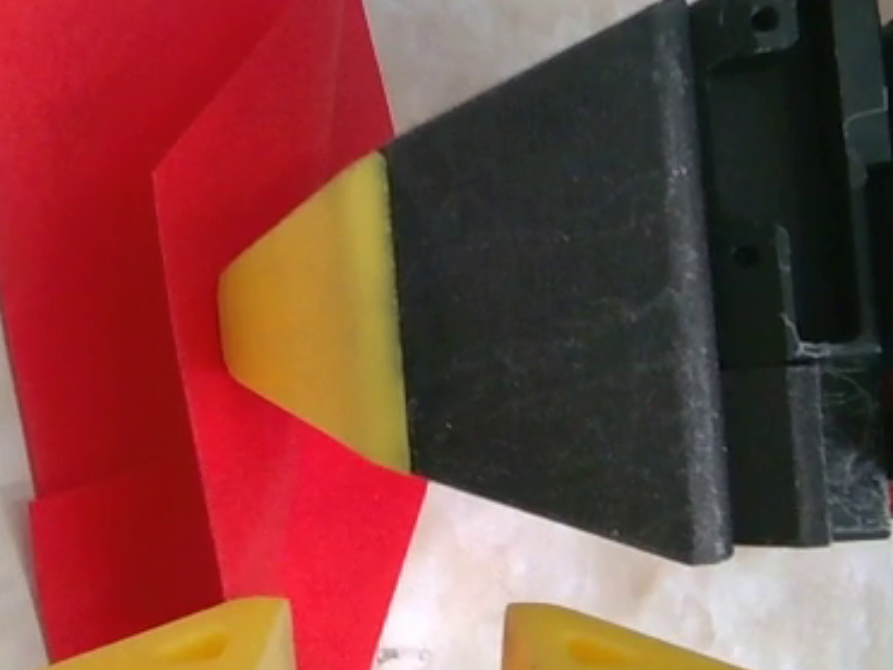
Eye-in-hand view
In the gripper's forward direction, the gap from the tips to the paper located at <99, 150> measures 80 millimeters.
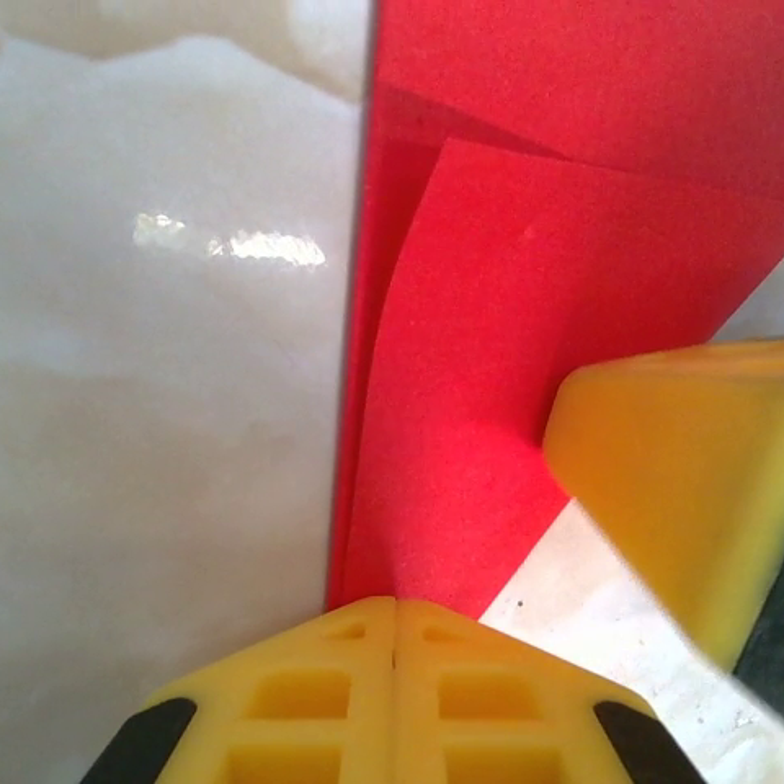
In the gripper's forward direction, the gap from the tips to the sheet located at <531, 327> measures 19 millimeters.
